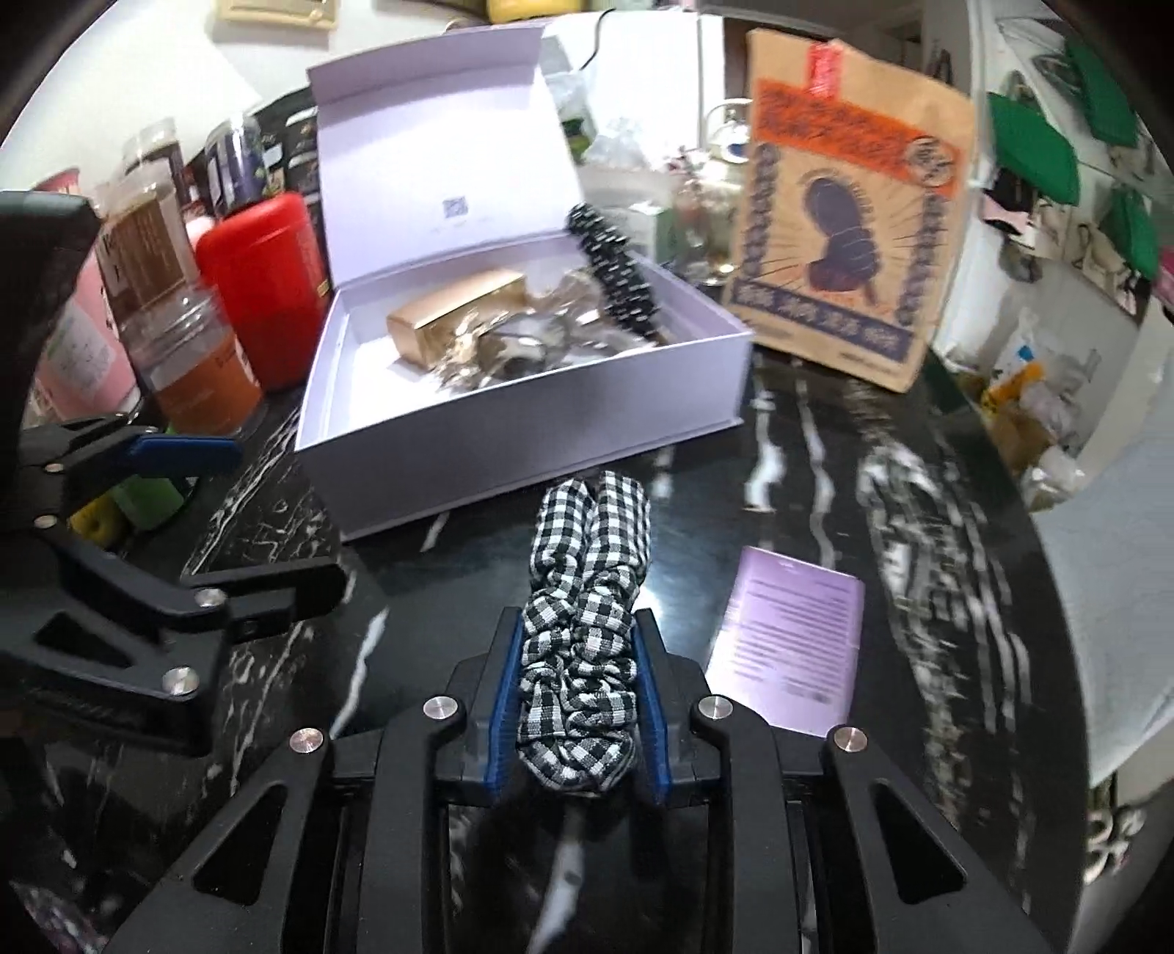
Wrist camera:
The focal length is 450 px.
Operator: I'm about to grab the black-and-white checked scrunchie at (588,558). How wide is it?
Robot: 2.6 centimeters or so.
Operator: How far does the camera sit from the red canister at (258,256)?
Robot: It's about 22.9 centimeters away.
